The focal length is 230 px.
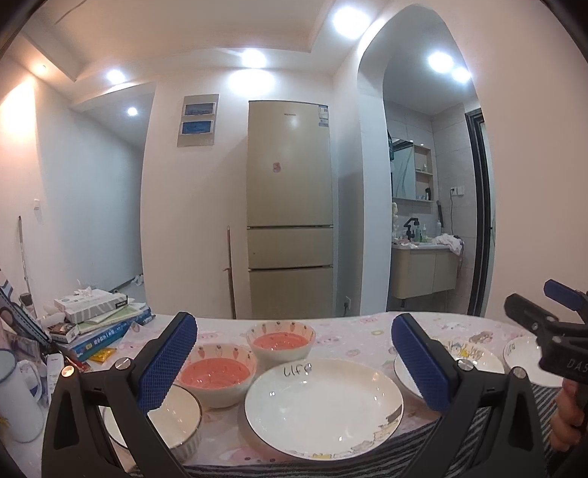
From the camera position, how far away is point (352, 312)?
166.2cm

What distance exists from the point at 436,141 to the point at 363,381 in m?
2.670

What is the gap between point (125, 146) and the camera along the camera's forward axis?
270.4 centimetres

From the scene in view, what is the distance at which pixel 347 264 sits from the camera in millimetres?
1766

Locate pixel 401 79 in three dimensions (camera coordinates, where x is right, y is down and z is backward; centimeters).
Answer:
(98.1, -146.7, -158.8)

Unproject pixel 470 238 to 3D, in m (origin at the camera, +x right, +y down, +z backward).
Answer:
(1.673, -0.025, -1.736)

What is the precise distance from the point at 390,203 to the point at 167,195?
5.531 ft

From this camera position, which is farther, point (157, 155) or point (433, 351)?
point (157, 155)

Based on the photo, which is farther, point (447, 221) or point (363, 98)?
point (447, 221)

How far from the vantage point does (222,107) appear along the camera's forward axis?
165.9 cm

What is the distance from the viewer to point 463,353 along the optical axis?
0.303 metres

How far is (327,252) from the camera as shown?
138.9 centimetres

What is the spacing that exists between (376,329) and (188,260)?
1537mm

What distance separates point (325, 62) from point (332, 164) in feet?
3.208

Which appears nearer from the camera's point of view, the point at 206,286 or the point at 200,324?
the point at 200,324

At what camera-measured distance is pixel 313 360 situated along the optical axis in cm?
33.1

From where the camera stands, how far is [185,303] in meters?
1.662
